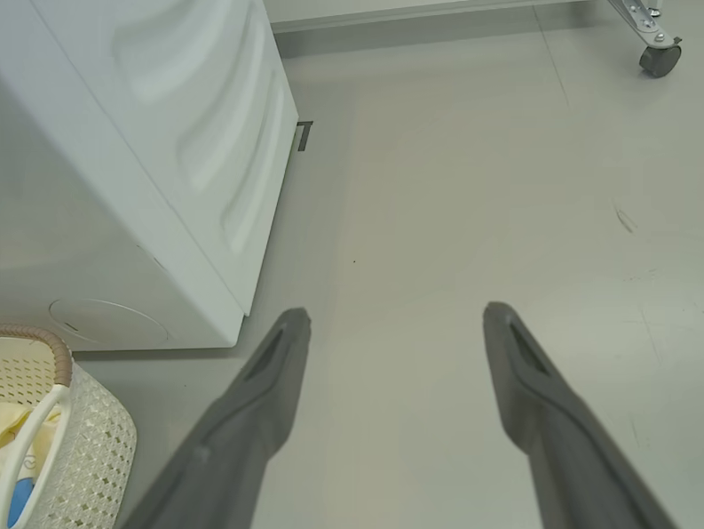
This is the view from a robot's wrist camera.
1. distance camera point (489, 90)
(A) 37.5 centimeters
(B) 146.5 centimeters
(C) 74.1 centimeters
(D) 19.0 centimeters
C
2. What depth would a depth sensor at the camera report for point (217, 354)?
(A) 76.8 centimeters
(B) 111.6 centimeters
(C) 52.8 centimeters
C
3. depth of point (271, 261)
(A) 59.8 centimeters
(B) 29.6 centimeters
A
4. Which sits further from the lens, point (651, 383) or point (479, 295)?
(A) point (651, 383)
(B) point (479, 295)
B
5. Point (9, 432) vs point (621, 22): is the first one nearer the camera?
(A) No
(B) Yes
B
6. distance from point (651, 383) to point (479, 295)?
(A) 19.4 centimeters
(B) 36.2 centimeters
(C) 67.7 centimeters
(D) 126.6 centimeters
A
